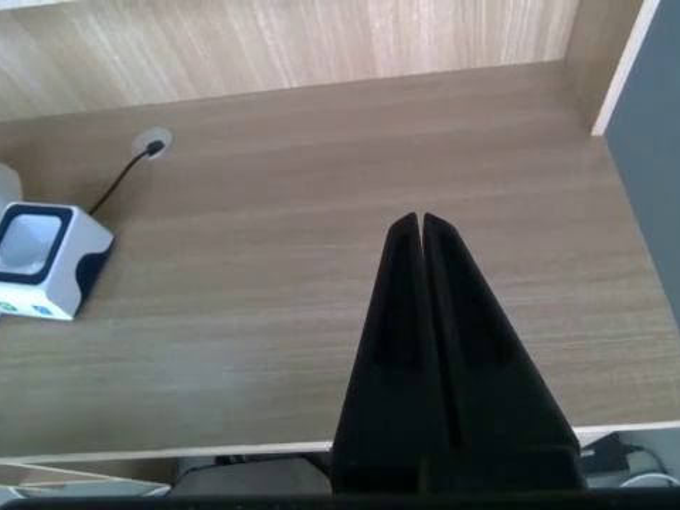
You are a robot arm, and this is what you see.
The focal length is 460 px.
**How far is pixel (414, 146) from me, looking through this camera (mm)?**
Somewhere near 563 millimetres.

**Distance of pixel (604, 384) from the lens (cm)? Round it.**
Around 38 centimetres.

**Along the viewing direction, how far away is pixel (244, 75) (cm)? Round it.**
About 64 centimetres.

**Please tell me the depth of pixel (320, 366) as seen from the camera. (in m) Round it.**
Estimated at 0.44 metres.

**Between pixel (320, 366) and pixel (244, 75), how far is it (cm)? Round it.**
Around 42 centimetres.

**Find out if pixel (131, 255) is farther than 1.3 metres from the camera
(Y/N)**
N

